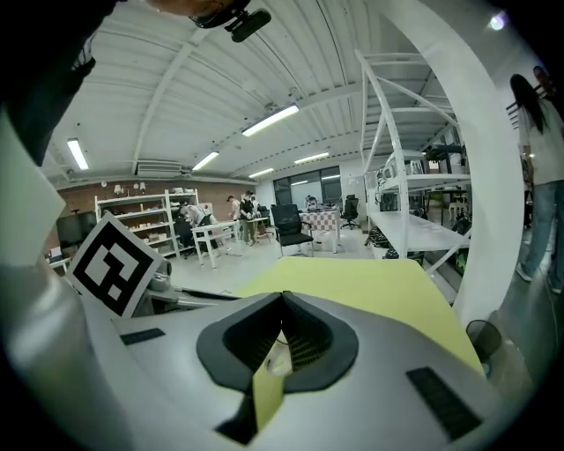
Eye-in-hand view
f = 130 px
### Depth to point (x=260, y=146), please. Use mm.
3599 millimetres

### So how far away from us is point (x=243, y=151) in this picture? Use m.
3.665 metres

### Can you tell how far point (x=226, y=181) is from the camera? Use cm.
474.4 centimetres

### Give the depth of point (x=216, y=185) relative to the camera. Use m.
4.755 metres

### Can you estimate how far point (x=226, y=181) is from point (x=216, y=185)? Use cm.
46.6 centimetres

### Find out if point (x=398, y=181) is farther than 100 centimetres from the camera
No

